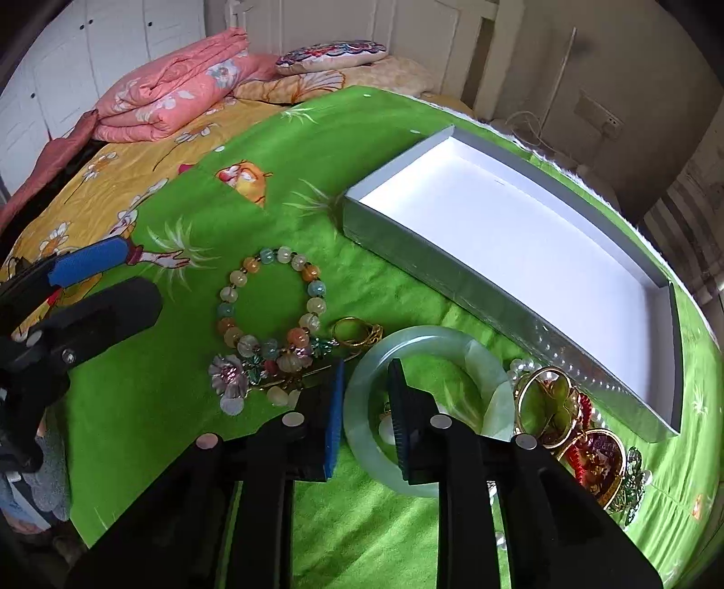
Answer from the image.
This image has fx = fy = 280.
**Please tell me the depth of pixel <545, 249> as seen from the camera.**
I'd say 7.2in.

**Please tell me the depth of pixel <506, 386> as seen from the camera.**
I'd say 4.5in.

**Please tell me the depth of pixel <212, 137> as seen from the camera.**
I'd say 21.6in.

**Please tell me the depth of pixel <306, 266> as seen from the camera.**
I'd say 6.1in.

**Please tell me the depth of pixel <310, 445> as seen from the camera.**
I'd say 2.7in.

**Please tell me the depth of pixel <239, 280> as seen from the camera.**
I'd say 5.7in.

